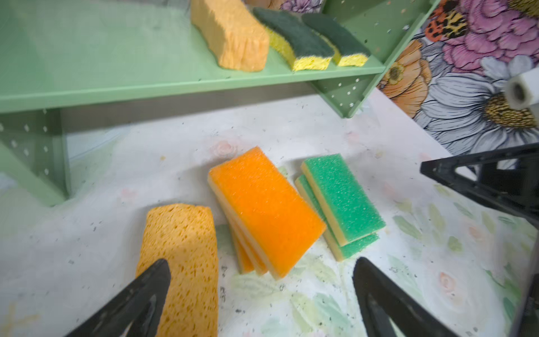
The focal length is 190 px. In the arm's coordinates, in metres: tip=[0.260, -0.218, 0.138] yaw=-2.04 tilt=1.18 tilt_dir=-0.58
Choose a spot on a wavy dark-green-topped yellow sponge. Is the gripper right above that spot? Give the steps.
Wavy dark-green-topped yellow sponge: pixel (302, 47)
Spot straight below the gripper: (227, 302)
Error right in the picture: about 0.044 m
Error up in the picture: about 0.216 m
Picture right, in the arm's axes = (cos(yaw), sin(yaw)) = (cos(-2.04), sin(-2.04)) = (-0.452, -0.892)
Picture up, in the arm's axes = (-sin(yaw), cos(yaw)) = (0.892, -0.452)
Move = error right * picture right + error up * picture up = 0.044 * (-0.452, -0.892) + 0.216 * (0.892, -0.452) = (0.173, -0.137) m
Target = tip + move = (0.260, -0.218) + (0.173, -0.137) = (0.433, -0.355) m
Distance to move = sqrt(0.173^2 + (-0.137)^2) = 0.221 m
Lined up (within 0.02 m)? 0.221 >= 0.02, so no
